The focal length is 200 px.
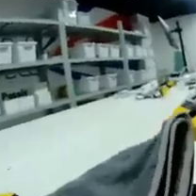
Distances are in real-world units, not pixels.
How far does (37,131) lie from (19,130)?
0.539 ft

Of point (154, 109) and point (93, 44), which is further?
point (93, 44)

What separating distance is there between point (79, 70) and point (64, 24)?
4.362 ft

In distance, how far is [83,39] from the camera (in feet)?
13.288

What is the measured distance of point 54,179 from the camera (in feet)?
1.190

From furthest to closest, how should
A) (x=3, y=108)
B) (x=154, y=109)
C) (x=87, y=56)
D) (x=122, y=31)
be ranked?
(x=122, y=31) > (x=87, y=56) > (x=3, y=108) > (x=154, y=109)

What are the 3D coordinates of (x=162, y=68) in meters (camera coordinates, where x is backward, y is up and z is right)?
(-5.936, 0.938, 1.983)

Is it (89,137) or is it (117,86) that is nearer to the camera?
(89,137)

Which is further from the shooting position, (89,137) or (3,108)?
(3,108)

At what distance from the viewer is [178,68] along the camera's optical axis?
215.2 cm

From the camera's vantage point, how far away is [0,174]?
0.414m

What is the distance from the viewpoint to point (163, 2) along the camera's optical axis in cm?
492.0

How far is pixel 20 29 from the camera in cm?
263.9

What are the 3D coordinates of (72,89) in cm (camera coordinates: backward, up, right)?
(-291.0, 11.8, -38.0)

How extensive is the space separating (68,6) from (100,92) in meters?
1.591

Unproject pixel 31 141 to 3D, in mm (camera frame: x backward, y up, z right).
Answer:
(-681, -154, -242)

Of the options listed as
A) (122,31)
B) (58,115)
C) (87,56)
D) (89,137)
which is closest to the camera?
(89,137)

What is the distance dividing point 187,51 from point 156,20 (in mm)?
1438

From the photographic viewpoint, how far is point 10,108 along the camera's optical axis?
236.2cm

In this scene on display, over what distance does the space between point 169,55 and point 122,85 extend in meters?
2.294

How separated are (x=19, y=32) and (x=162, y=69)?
4.498 meters

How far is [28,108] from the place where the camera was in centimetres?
256.2

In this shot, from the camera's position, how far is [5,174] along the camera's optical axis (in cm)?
41.5
